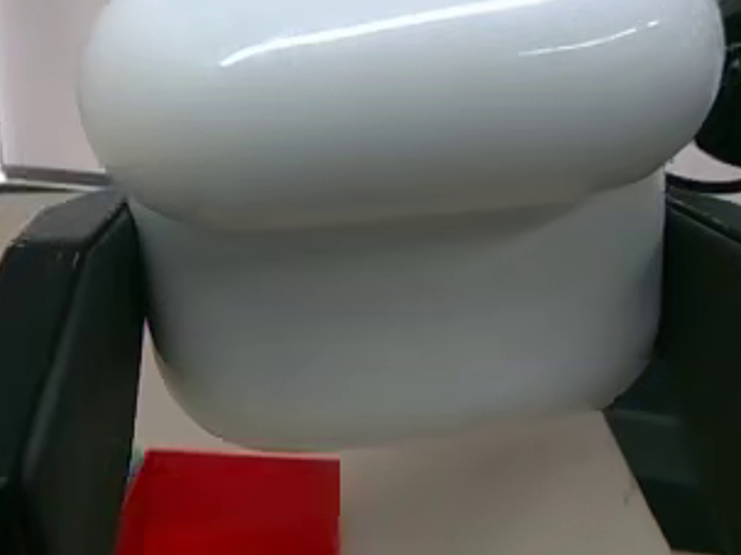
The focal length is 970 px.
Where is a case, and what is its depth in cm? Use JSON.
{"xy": [402, 201], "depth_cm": 7.8}
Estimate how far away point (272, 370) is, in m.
0.090
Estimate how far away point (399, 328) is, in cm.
8.9
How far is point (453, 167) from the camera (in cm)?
7.6
